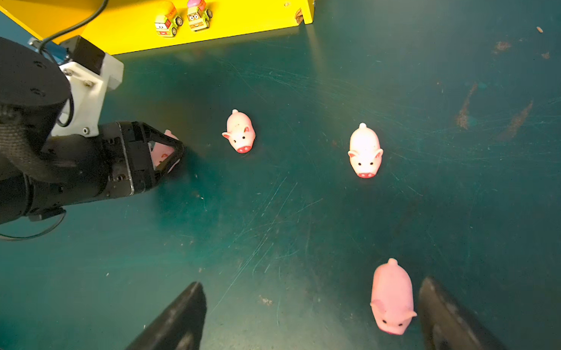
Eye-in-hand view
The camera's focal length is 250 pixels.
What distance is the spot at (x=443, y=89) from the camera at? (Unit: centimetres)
Approx. 27.0 centimetres

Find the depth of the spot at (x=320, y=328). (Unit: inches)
Approx. 9.1 inches

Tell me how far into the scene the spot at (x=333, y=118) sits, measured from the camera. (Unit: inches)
Approx. 11.9 inches

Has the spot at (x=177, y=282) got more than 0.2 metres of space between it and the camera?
Yes

